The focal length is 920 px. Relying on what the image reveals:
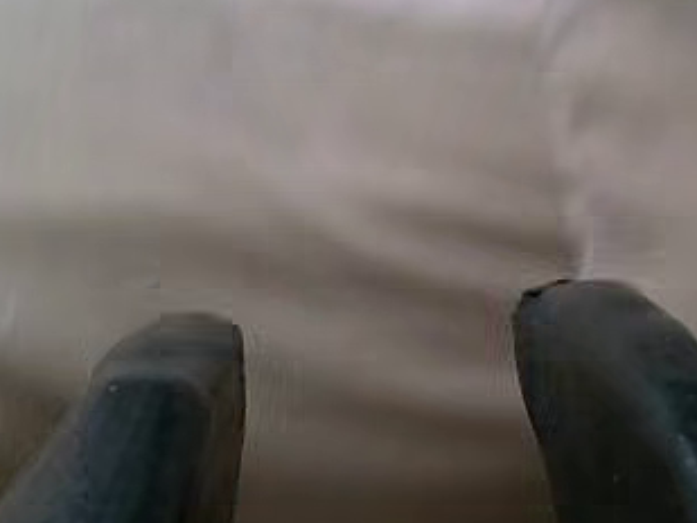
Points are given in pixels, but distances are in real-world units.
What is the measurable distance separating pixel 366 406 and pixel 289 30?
10.5 cm

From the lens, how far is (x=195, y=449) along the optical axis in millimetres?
66

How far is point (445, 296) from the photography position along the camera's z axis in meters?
0.222

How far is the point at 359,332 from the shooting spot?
0.731ft

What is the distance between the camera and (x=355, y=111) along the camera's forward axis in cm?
23.8

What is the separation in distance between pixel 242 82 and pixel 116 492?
19.7 cm

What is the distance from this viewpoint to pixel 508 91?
0.233 metres

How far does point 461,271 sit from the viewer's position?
0.729 feet

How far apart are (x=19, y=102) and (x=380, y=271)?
0.108 m

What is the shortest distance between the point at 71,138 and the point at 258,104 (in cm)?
5.0

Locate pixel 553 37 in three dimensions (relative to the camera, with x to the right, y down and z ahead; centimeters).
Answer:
(5.3, -5.8, 23.6)

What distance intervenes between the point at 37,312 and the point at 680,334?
0.183 metres

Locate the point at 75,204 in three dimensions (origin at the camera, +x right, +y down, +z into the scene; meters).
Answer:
(-0.070, -0.014, 0.233)

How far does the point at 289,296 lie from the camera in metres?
0.225

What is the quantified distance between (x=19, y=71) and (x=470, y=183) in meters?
0.127

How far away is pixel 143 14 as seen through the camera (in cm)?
25.8

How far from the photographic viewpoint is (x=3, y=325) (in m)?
0.225

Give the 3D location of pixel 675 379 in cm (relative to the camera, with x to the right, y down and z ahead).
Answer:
(2.5, 0.9, 6.8)
